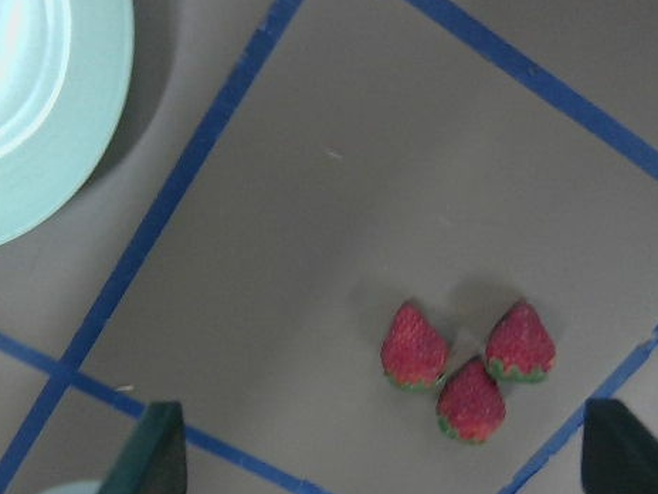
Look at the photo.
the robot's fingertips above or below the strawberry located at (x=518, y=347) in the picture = below
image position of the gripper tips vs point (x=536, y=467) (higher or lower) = higher
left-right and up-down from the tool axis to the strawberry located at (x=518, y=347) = 6.9 centimetres to the right, 3.2 centimetres down
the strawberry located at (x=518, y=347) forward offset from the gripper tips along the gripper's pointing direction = 14.1 centimetres
